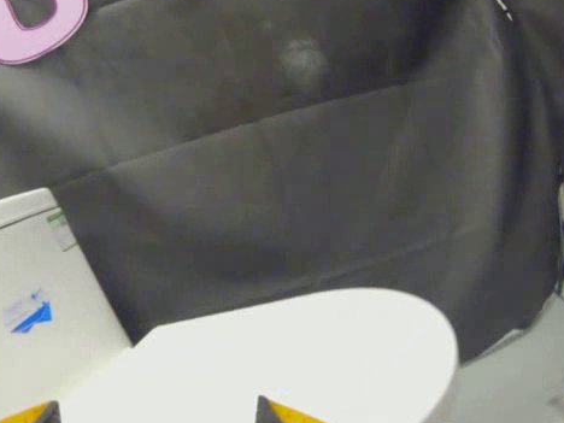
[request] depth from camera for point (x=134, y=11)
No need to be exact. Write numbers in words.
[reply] Twenty-six inches.
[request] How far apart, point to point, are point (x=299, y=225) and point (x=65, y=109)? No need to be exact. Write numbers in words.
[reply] Twenty-one inches.
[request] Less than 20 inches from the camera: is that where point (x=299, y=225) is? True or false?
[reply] False.
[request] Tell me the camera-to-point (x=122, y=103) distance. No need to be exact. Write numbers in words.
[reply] Twenty-eight inches.
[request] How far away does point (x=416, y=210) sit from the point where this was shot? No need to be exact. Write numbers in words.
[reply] Thirty-two inches.
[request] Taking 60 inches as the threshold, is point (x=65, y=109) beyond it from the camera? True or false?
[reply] False.
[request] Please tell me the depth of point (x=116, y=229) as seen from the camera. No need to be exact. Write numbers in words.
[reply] Twenty-nine inches.
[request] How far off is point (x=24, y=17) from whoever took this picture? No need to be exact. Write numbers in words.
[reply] Twenty-four inches.
